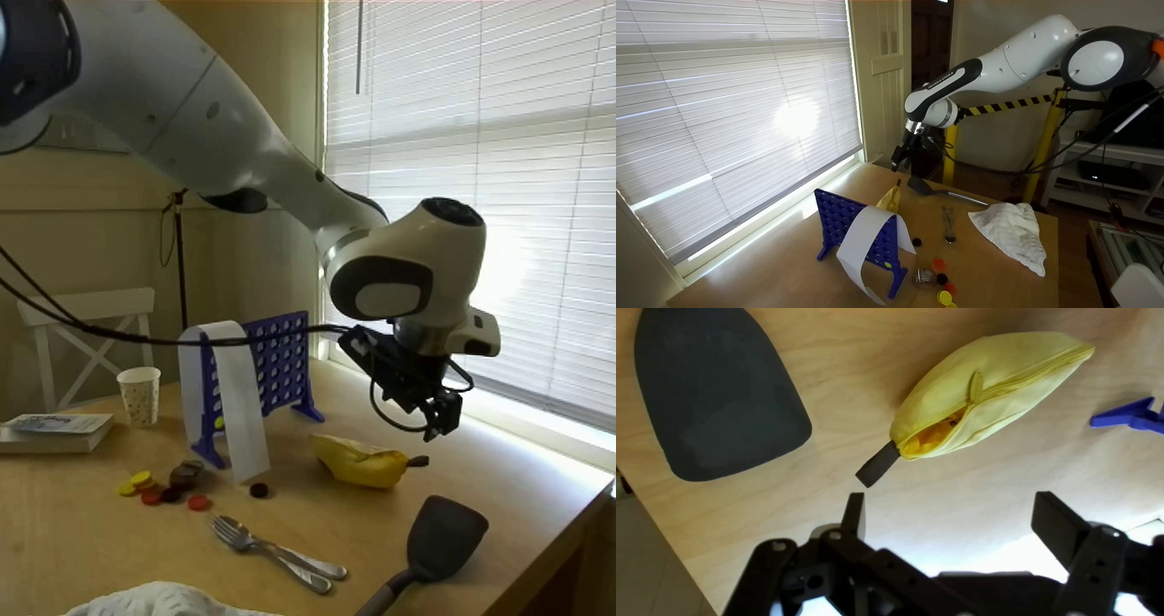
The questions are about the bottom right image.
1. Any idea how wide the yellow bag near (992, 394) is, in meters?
Close to 0.079 m.
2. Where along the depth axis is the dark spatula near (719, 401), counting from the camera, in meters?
The dark spatula near (719, 401) sits about 0.204 m away.
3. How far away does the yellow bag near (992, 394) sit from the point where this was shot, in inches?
Its depth is about 10.1 in.
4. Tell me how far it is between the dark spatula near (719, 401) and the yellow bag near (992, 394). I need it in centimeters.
Just about 20.3 cm.
